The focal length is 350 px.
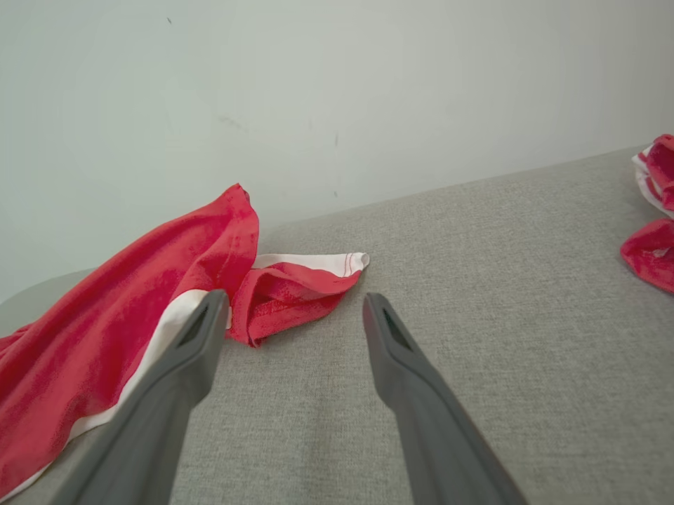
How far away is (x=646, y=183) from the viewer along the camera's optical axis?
220mm

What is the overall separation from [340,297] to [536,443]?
0.405 feet

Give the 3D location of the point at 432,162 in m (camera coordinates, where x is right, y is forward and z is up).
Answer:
(0.149, 0.564, 0.142)

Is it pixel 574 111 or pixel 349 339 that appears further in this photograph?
pixel 574 111

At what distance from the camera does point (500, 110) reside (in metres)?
0.50

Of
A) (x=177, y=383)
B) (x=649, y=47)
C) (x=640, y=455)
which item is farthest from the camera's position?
(x=649, y=47)

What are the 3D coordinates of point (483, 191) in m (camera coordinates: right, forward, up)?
(0.111, 0.278, 0.046)

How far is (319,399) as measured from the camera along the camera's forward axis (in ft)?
0.59

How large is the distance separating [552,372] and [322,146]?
1.548 feet

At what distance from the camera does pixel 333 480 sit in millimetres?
151

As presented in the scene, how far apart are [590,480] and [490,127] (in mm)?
488

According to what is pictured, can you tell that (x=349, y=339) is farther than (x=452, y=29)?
No

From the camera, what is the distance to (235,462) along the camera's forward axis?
6.65 inches

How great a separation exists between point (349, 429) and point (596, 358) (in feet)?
0.37

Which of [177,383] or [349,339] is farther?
[349,339]

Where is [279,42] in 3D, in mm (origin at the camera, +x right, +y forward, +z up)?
(-78, 461, 286)

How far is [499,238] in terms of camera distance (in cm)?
23.1

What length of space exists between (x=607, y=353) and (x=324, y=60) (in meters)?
0.46

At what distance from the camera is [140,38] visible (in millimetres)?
470

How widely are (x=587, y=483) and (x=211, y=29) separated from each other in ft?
1.88

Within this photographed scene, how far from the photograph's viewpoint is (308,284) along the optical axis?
0.21 metres

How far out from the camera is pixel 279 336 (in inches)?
8.72

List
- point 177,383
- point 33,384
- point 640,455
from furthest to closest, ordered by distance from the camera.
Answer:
point 33,384 → point 640,455 → point 177,383
